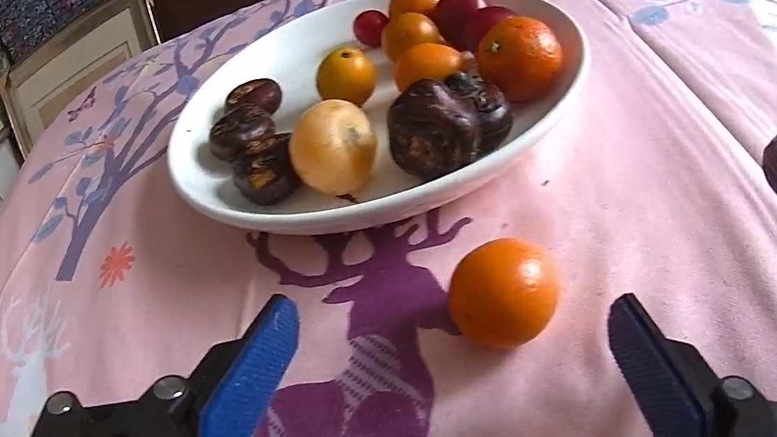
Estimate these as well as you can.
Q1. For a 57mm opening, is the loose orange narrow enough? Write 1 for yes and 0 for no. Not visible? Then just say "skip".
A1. 1

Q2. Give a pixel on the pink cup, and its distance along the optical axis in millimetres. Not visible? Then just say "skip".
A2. skip

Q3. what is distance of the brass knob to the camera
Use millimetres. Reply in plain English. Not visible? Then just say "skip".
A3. skip

